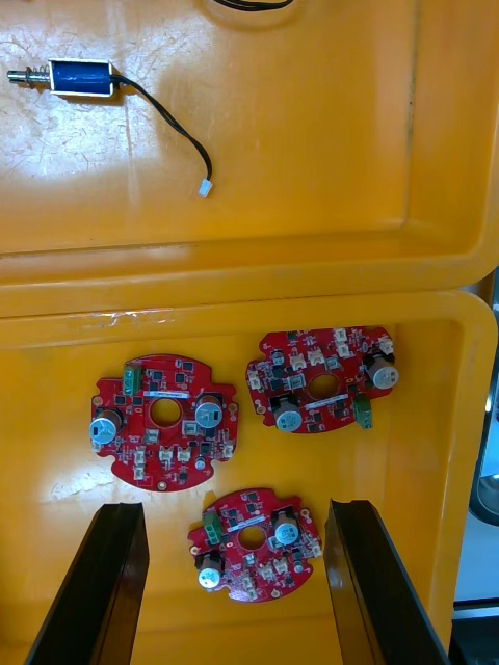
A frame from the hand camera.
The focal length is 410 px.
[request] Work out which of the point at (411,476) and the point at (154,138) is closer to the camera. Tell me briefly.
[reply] I'd say the point at (154,138).
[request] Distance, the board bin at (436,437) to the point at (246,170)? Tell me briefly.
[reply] About 17.8 centimetres.
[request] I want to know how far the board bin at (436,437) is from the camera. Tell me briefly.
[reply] It's about 22.0 centimetres away.
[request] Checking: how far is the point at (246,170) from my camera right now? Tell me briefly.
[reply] Close to 22.3 centimetres.
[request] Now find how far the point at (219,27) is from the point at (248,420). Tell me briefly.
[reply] The distance is about 22.3 centimetres.
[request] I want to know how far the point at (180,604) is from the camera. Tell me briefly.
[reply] Somewhere near 31.7 centimetres.
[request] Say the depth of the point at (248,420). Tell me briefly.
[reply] Estimated at 26.9 centimetres.
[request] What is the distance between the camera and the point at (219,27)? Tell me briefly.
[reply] The point at (219,27) sits about 20.2 centimetres away.
